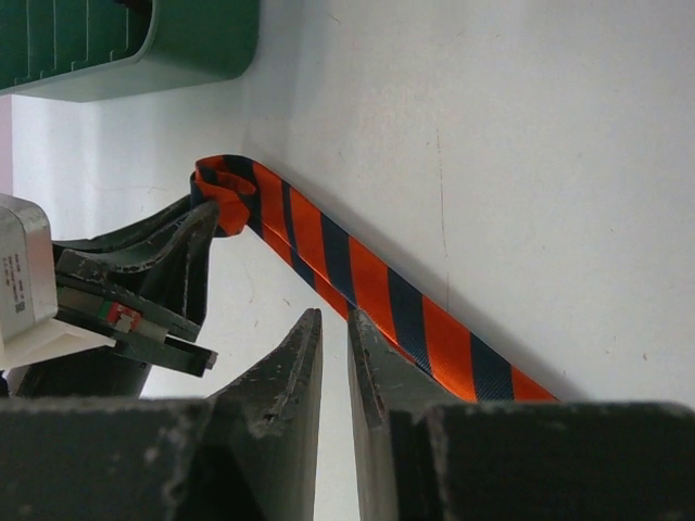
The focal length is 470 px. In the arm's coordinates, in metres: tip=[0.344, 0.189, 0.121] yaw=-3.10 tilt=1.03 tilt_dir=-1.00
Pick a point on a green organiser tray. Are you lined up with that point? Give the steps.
Green organiser tray: pixel (71, 49)
Where the gripper would land, going straight down: (482, 286)
Error right in the picture: about -0.322 m
Error up in the picture: about 0.186 m
Picture right, in the arm's axes = (cos(yaw), sin(yaw)) = (cos(-3.10), sin(-3.10)) = (-0.999, -0.042)
Picture up, in the arm's axes = (-sin(yaw), cos(yaw)) = (0.042, -0.999)
Move = error right * picture right + error up * picture up = -0.322 * (-0.999, -0.042) + 0.186 * (0.042, -0.999) = (0.329, -0.172) m
Target = tip + move = (0.344, 0.189) + (0.329, -0.172) = (0.673, 0.017) m
Length of the move = sqrt(0.329^2 + (-0.172)^2) = 0.371 m
Lined up (within 0.02 m)? 0.371 >= 0.02, so no
